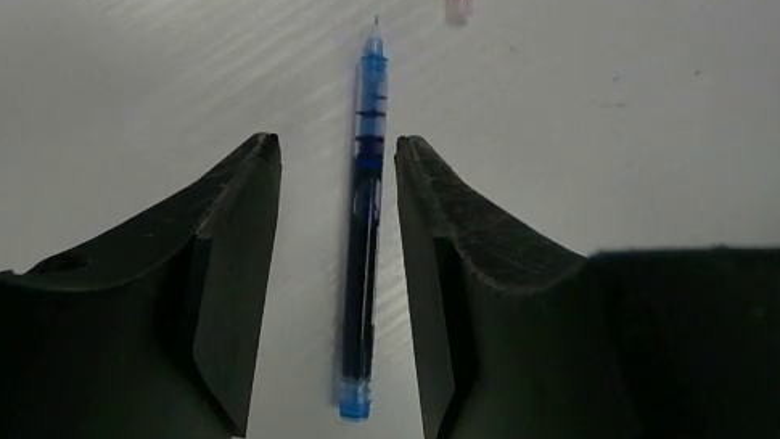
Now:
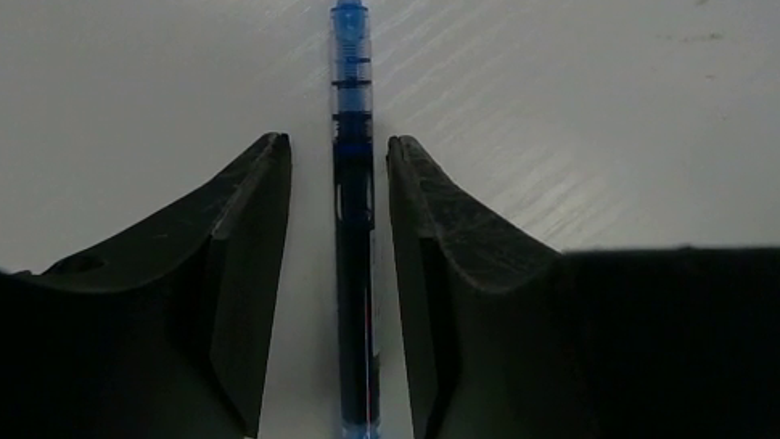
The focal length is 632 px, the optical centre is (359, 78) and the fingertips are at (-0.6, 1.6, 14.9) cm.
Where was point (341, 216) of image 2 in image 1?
[356, 214]
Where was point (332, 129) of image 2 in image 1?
[352, 148]
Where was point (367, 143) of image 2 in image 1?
[379, 160]
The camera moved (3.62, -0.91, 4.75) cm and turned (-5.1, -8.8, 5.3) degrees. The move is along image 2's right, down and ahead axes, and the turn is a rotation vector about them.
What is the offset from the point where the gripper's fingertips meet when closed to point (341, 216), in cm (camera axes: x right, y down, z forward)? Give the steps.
In image 1: (356, 214)
Lens distortion: small
Corrected for the turn = (356, 214) rotated by (5.1, 8.8, -5.3) degrees = (463, 153)
Disparity in x = 463 - 341 = 122 px
Pixels from centre = 463 - 359 = 104 px
Depth = (focal length * move right - pixels from centre * move ahead) / disparity = (632 * 3.62 - 104 * 4.75) / 122 = (2287.84 - 494) / 122 = 1793.84 / 122 = 14.7 cm
Right of the camera = (x - centre x) * depth / focal length = (341 - 359) * 14.7 / 632 = -0.4 cm
Down from the camera = (y - centre y) * depth / focal length = (216 - 78) * 14.7 / 632 = 3.2 cm
Offset = (right, down, depth) - fingertips = (-0.4, 3.2, 14.7) - (-0.6, 1.6, 14.9) = (0.2, 1.6, -0.2) cm
Is that point where the fingertips would close? yes
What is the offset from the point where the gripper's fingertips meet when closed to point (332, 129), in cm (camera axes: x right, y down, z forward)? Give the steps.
In image 1: (352, 148)
Lens distortion: small
Corrected for the turn = (352, 148) rotated by (5.1, 8.8, -5.3) degrees = (453, 88)
Disparity in x = 453 - 332 = 121 px
Pixels from centre = 453 - 359 = 94 px
Depth = (focal length * move right - pixels from centre * move ahead) / disparity = (632 * 3.62 - 94 * 4.75) / 121 = (2287.84 - 446.5) / 121 = 1841.34 / 121 = 15.2 cm
Right of the camera = (x - centre x) * depth / focal length = (332 - 359) * 15.2 / 632 = -0.6 cm
Down from the camera = (y - centre y) * depth / focal length = (129 - 78) * 15.2 / 632 = 1.2 cm
Offset = (right, down, depth) - fingertips = (-0.6, 1.2, 15.2) - (-0.6, 1.6, 14.9) = (0.0, -0.4, 0.3) cm
Is that point where the fingertips would close? yes
